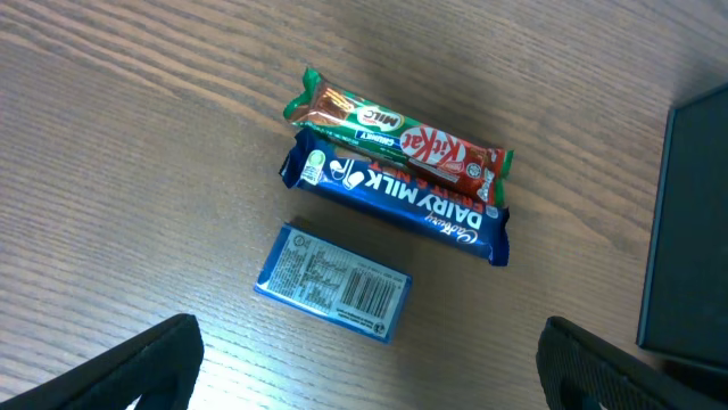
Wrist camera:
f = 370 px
Q1. Scanning this photo from top to bottom, which do you reach first, the blue packet @ <316, 277> or the blue wrapper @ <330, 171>?
A1. the blue wrapper

Q2. If this photo were flipped upside down, would the blue packet @ <316, 277> appear above the blue wrapper?
A2. yes

